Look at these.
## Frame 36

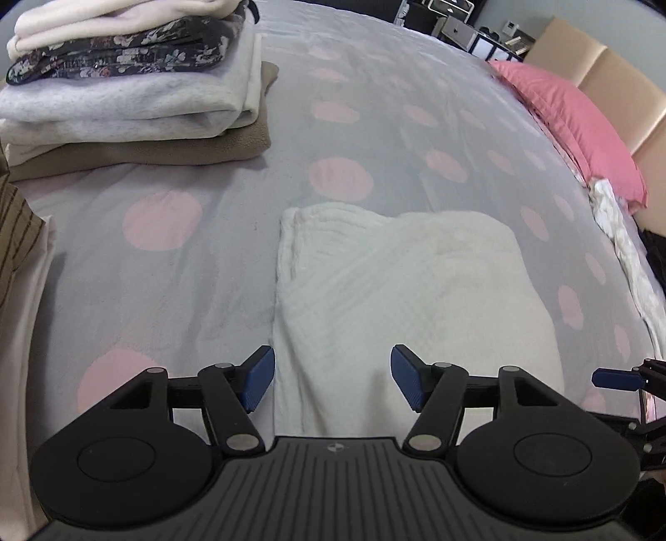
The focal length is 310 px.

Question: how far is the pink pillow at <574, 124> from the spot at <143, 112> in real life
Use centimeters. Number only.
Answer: 115.1

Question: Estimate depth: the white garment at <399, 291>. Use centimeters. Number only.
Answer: 20.7

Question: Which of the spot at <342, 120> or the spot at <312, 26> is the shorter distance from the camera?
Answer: spot at <342, 120>

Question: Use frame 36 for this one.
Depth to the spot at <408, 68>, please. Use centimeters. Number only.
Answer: 64.6

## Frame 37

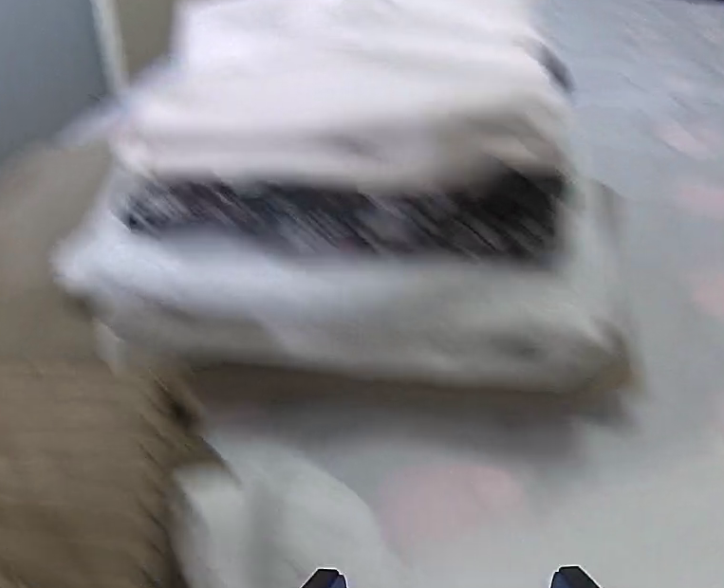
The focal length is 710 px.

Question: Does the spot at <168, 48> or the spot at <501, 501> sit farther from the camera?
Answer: spot at <168, 48>

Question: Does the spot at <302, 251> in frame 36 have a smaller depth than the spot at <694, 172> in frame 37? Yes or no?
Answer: yes

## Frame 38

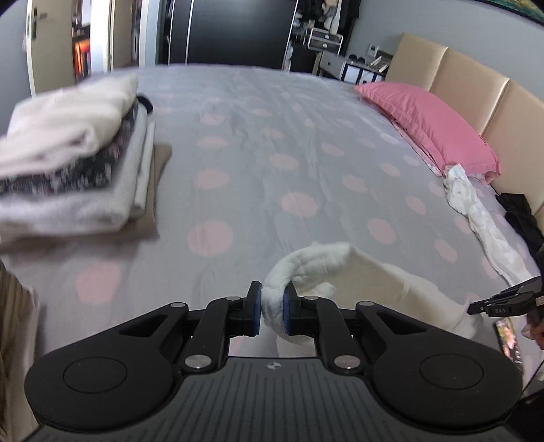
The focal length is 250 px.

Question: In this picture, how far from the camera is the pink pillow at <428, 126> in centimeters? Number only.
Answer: 84.9

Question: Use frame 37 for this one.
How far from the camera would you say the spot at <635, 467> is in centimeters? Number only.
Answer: 32.9

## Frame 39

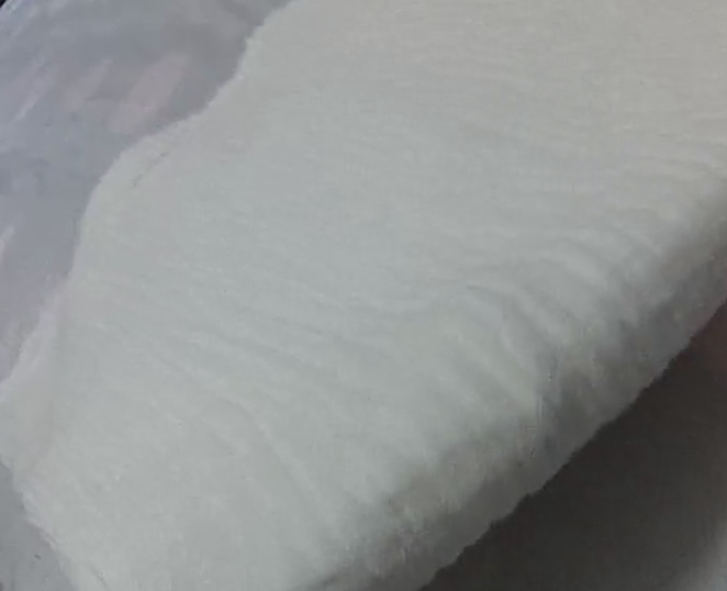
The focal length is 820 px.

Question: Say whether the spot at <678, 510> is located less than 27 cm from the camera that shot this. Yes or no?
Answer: yes

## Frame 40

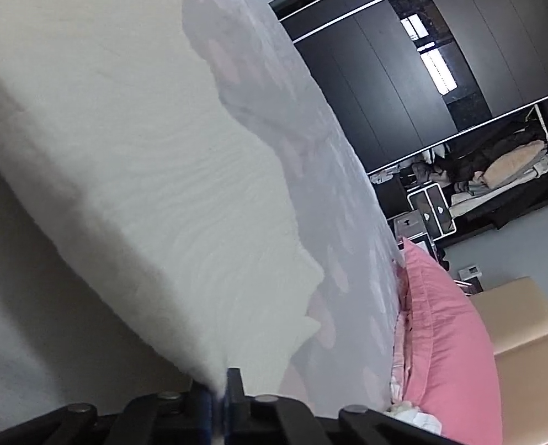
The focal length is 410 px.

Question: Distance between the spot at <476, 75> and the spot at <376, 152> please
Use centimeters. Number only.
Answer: 81.6

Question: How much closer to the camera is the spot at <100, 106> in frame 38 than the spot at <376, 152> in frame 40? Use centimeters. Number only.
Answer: 219.4

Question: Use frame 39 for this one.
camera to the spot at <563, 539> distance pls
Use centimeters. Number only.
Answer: 17.5

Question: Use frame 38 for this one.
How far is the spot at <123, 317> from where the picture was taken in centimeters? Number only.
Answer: 26.4

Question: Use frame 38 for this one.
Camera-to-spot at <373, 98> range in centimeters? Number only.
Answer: 108.3

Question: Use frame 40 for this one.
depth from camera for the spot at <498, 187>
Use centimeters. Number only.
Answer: 235.8

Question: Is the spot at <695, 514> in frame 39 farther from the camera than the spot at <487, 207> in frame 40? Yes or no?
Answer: no

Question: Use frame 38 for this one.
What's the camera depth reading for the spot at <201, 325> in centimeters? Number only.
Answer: 7.8

